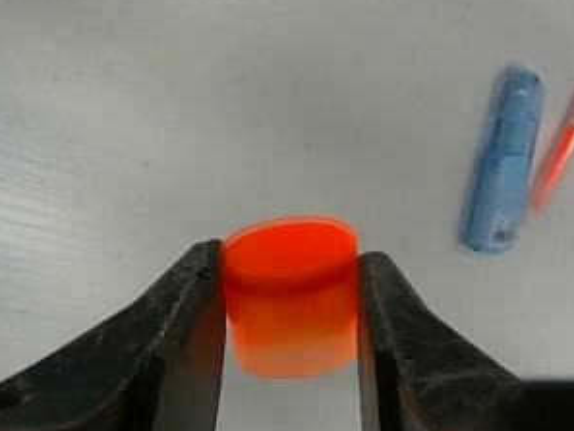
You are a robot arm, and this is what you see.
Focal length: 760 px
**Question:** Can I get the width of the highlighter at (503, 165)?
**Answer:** 24 mm

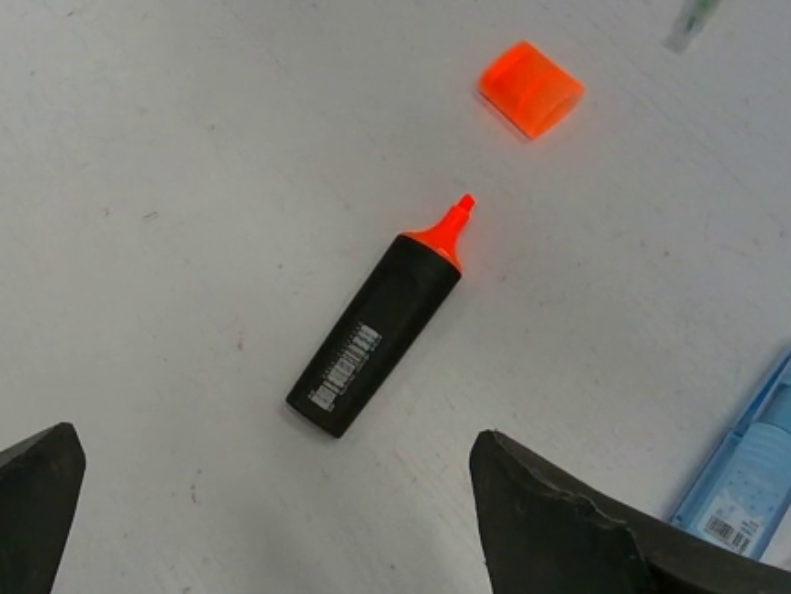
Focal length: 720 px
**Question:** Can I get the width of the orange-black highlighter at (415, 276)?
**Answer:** 26 mm

